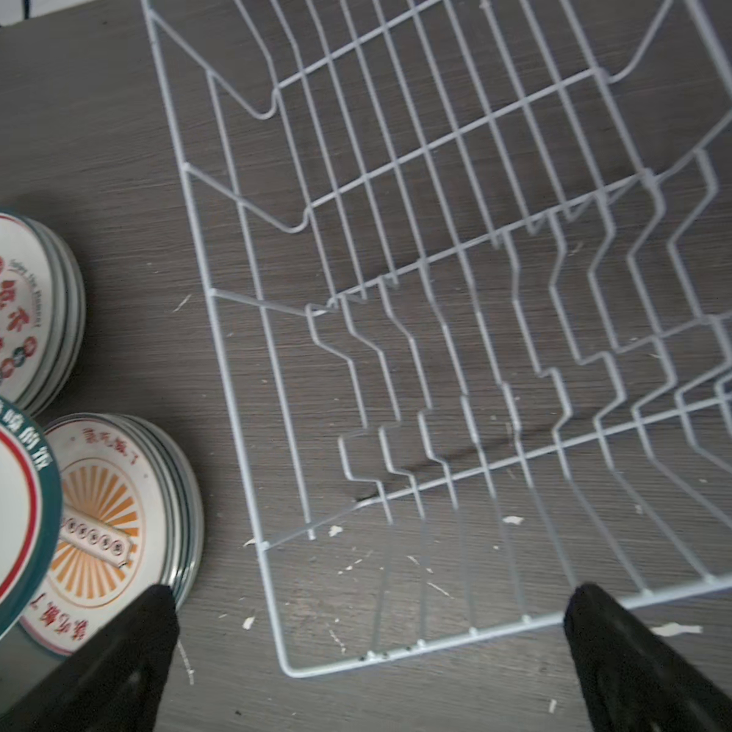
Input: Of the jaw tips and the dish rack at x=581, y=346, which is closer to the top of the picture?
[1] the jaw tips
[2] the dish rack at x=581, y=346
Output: 2
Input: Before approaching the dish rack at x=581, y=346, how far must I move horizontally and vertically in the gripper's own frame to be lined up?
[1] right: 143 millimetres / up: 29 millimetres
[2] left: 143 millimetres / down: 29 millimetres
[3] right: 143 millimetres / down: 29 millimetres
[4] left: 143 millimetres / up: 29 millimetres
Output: 3
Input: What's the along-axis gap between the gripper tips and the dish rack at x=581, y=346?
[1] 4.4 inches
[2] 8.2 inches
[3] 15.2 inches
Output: 2
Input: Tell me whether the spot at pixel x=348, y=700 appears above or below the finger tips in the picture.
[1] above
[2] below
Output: 2
